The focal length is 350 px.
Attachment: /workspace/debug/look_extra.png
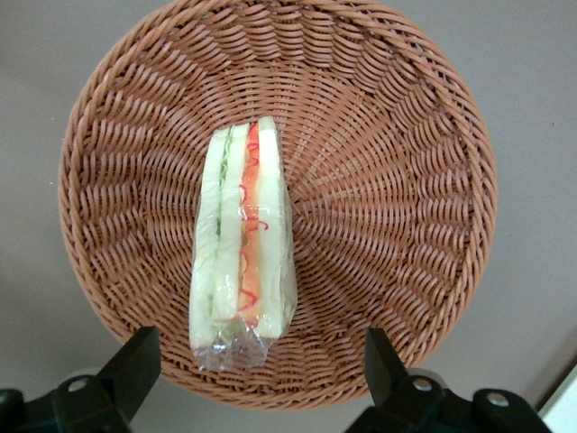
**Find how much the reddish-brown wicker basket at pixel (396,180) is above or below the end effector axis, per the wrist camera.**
6.5cm up relative to the gripper axis.

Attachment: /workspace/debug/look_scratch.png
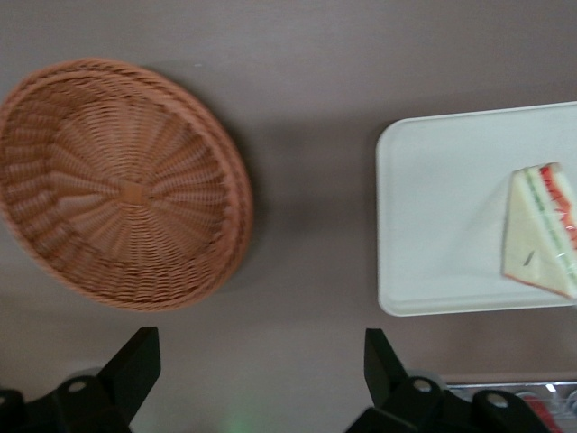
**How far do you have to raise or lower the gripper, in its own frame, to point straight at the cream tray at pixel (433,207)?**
Roughly 2.4cm up.

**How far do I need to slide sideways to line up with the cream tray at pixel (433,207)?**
Roughly 18.7cm right for the cream tray at pixel (433,207).

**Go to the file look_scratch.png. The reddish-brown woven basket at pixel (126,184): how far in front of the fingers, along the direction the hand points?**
Close to 26.9cm.

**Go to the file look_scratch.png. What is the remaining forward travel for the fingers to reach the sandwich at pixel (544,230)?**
26.5cm.

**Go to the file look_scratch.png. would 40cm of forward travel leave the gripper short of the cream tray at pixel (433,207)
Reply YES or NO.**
NO

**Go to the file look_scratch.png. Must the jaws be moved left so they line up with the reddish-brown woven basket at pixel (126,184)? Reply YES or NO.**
YES

